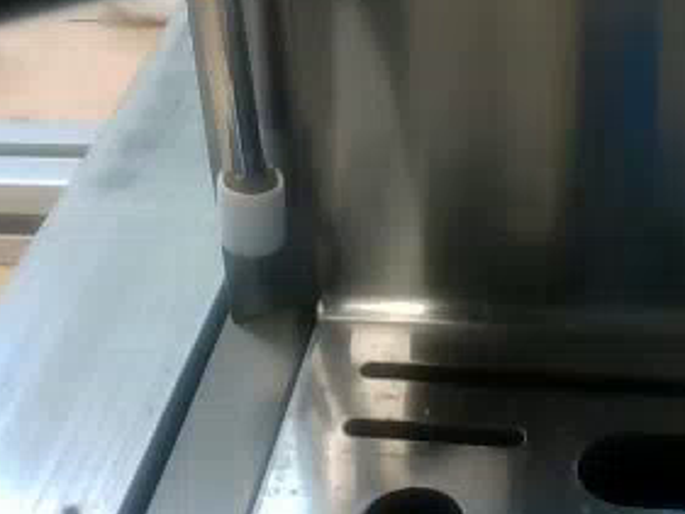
Please report the distance between the lens and the point at x=196, y=3. Tell me briefly.
Estimated at 265 mm.
Quick one: depth of the point at x=418, y=403? Tell me briefly.
Around 285 mm.
For this image, is the point at x=386, y=113 less than 400 mm away from the camera?
yes
Is the point at x=13, y=110 further away from the camera than the point at x=213, y=118?
yes
